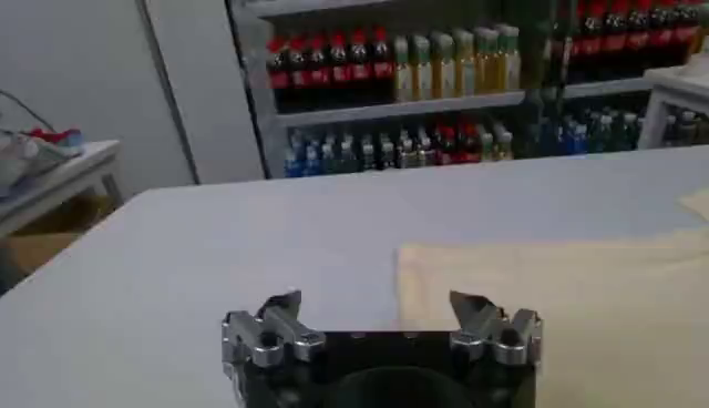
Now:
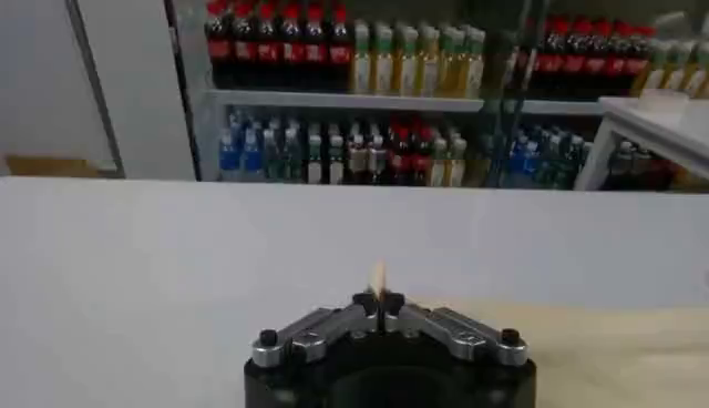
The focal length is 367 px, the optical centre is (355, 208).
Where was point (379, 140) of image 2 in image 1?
[427, 142]
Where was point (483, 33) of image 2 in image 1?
[516, 29]
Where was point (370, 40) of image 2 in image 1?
[409, 52]
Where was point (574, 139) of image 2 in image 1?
[627, 116]
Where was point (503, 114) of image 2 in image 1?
[546, 102]
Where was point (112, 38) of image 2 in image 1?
[190, 85]
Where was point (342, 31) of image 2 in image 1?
[384, 48]
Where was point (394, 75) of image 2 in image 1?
[435, 81]
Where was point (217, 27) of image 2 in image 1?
[277, 62]
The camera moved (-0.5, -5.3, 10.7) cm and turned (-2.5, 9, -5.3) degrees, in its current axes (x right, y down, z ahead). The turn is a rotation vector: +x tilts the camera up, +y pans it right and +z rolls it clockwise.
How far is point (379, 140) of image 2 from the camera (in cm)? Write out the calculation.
In image 1: (427, 142)
Lens distortion: small
Corrected for the turn = (427, 142) rotated by (2.5, -9, 5.3) degrees = (375, 131)
Disparity in y = 131 − 140 = -9 px, too small to triangulate
Estimated depth ≈ 123.9 cm
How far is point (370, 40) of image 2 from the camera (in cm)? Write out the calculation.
In image 1: (409, 52)
Lens distortion: small
Corrected for the turn = (409, 52) rotated by (2.5, -9, 5.3) degrees = (366, 38)
Disparity in x = 366 − 370 = -4 px, too small to triangulate
Estimated depth ≈ 112.4 cm
